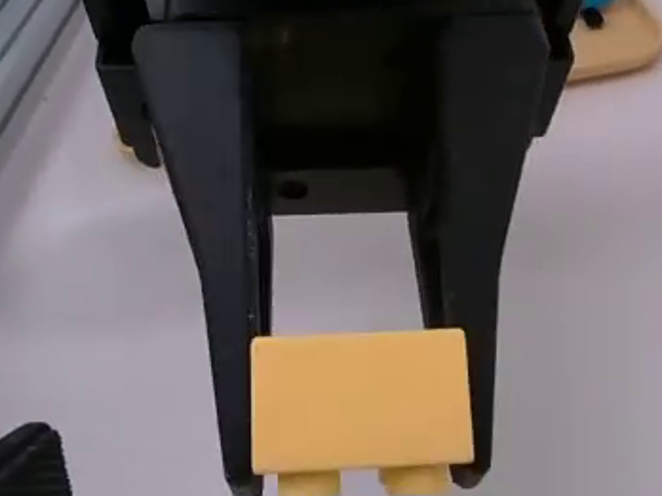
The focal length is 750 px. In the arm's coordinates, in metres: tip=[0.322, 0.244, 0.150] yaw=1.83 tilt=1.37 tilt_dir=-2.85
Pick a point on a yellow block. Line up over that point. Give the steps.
Yellow block: at (364, 400)
Spot straight below the gripper: below the image
Offset right in the image ~ -0.003 m
Offset up in the image ~ 0.014 m
Image right, in the arm's axes = (cos(yaw), sin(yaw)) = (cos(1.83), sin(1.83)) = (-0.256, 0.967)
Image up, in the arm's axes = (-sin(yaw), cos(yaw)) = (-0.967, -0.256)
Move = offset right * image right + offset up * image up = -0.003 * (-0.256, 0.967) + 0.014 * (-0.967, -0.256) = (-0.013, -0.006) m
Target = tip + move = (0.322, 0.244) + (-0.013, -0.006) = (0.309, 0.238) m
Length of the move = sqrt((-0.013)**2 + (-0.006)**2) = 0.014 m
Already lined up (within 0.02 m)? 0.014 < 0.02, so yes
